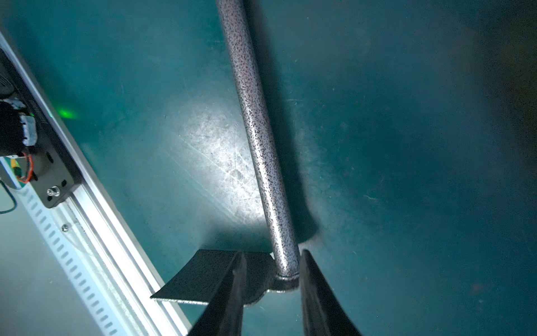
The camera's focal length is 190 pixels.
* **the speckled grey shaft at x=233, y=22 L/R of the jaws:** left
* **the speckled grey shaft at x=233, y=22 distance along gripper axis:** 122 millimetres
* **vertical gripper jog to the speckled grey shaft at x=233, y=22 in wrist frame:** up: 115 millimetres
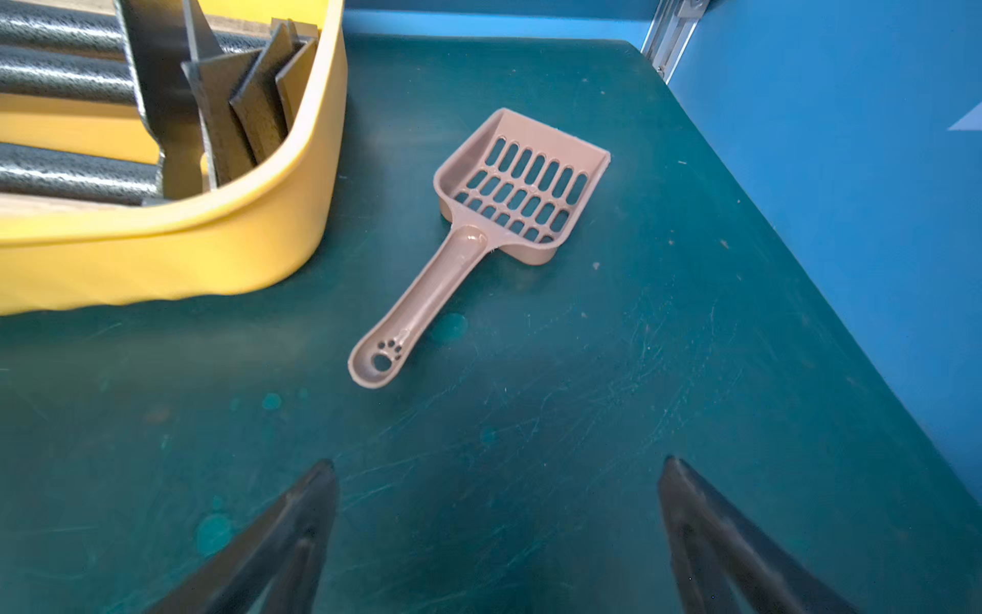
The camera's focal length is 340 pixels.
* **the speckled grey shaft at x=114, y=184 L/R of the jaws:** left
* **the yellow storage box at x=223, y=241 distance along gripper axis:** 69 millimetres
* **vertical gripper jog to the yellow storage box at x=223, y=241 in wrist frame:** up: 45 millimetres
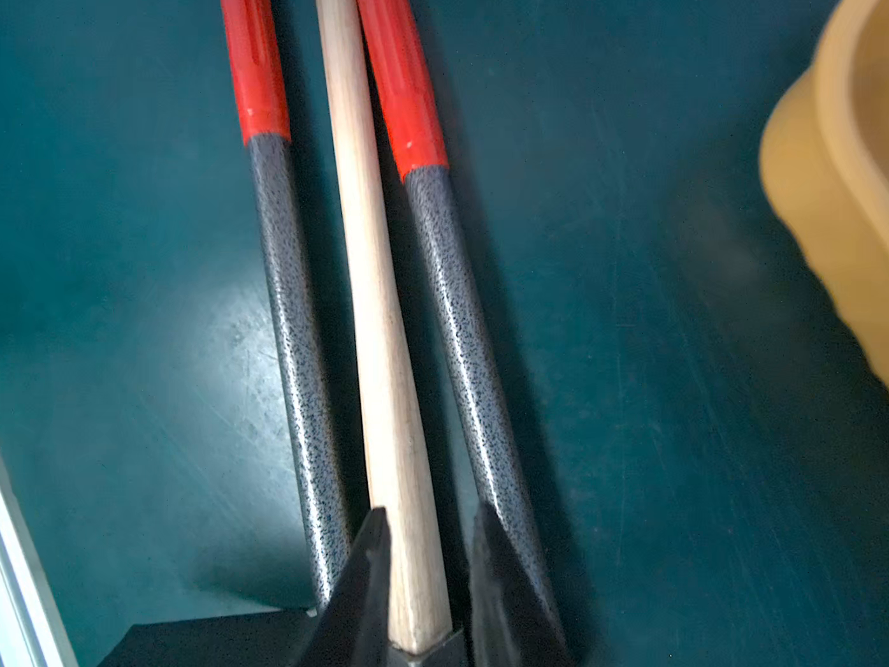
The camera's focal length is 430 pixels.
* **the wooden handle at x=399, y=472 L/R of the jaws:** left
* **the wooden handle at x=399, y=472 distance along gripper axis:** 80 millimetres
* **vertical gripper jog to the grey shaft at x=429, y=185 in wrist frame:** up: 44 millimetres
